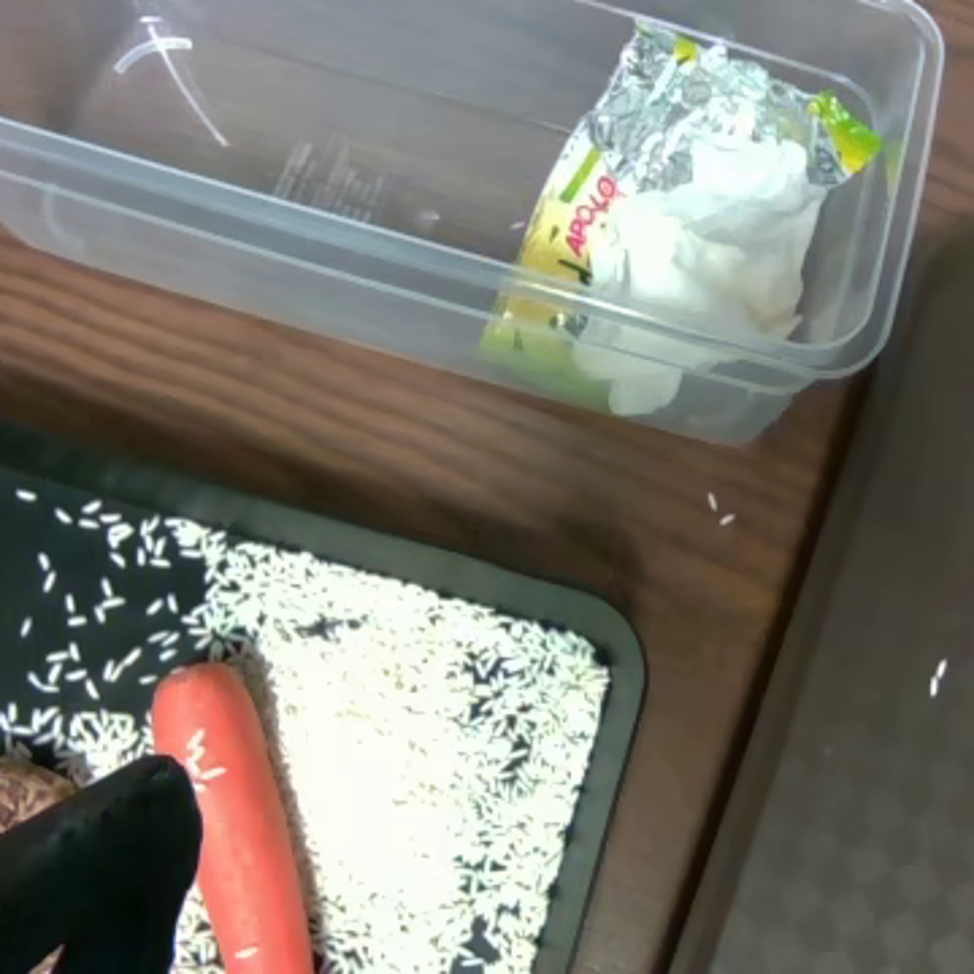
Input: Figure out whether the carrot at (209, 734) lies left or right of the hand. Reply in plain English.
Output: Going by the photo, left.
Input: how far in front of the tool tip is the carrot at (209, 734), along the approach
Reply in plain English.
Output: Estimated 12.7 centimetres.
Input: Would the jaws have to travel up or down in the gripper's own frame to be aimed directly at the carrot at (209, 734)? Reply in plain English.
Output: You'd move down.
